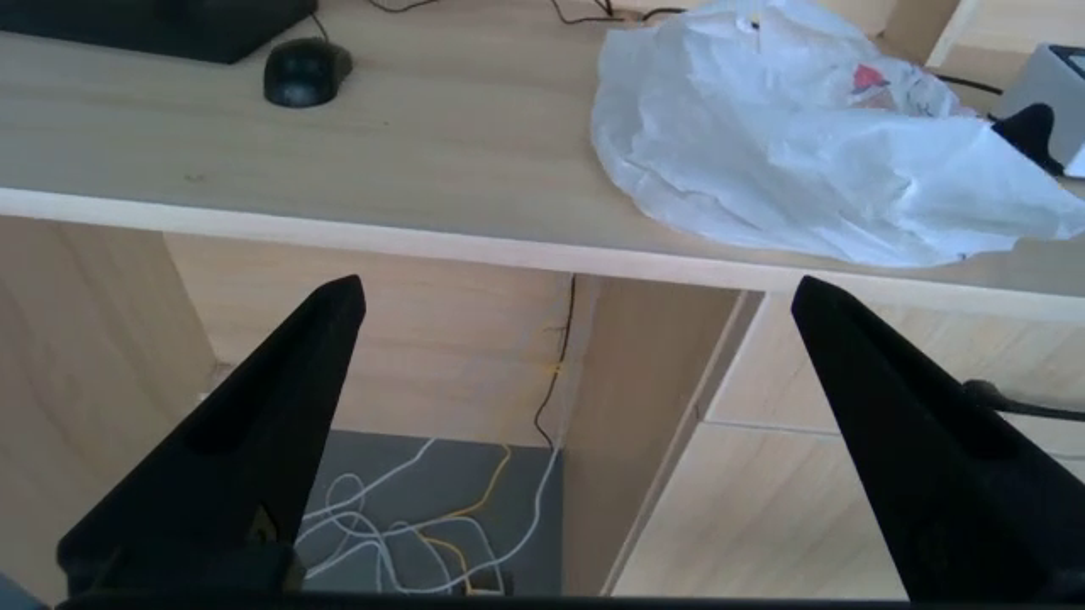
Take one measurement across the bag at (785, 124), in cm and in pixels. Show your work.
Actual size ≈ 26.5 cm
Endpoints: (595, 97), (1031, 160)
Apparent size = sqrt((1031 - 595)^2 + (160 - 97)^2) = 441 px
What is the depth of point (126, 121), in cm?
35.4
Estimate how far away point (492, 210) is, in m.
0.318
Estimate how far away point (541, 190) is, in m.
0.340
